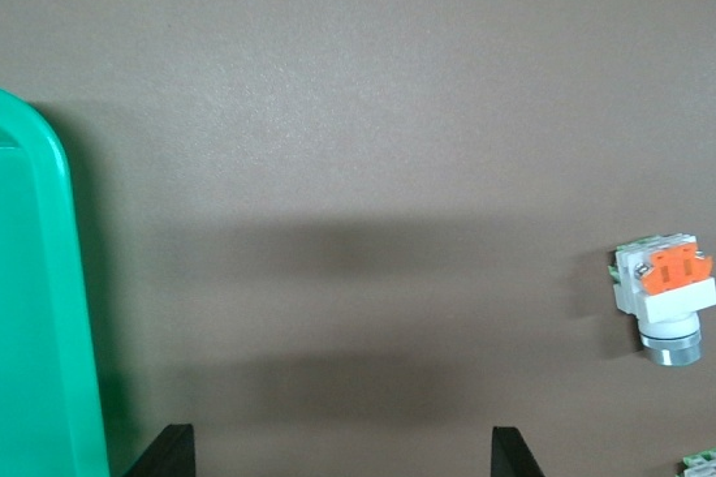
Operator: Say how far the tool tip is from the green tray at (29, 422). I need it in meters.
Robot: 0.179
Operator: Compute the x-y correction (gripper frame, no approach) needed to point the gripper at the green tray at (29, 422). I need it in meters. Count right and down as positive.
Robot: [-0.159, 0.030]
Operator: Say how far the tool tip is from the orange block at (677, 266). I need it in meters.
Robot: 0.181
